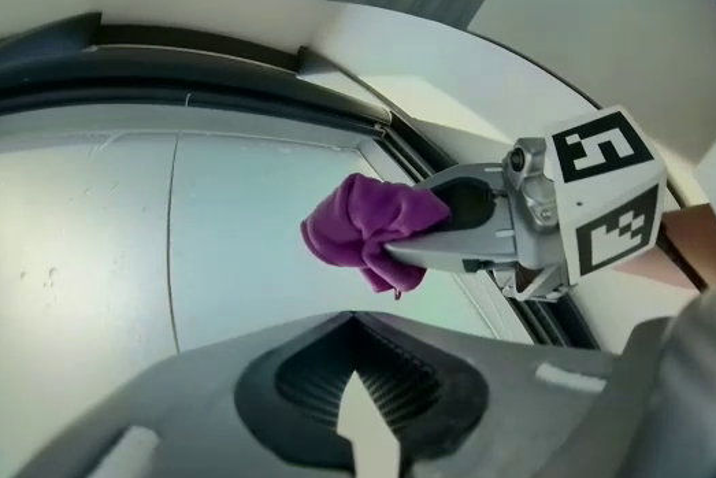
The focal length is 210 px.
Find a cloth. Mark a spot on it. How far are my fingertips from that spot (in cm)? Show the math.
Where the fingertips would meet: pixel (366, 304), depth: about 11.0 cm
Cloth: pixel (370, 229), depth: about 15.1 cm
Forward = object depth - fingertip depth = 15.1 - 11.0 = 4.1 cm
Right of the fingertips: about 0.5 cm
Down from the fingertips: about -3.9 cm
Total distance = sqrt(forward^2 + right^2 + down^2) = sqrt(4.1^2 + 0.5^2 + (-3.9)^2) = 5.7 cm
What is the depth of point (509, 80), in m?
0.29
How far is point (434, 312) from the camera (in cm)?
26.4
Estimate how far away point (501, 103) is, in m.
0.31
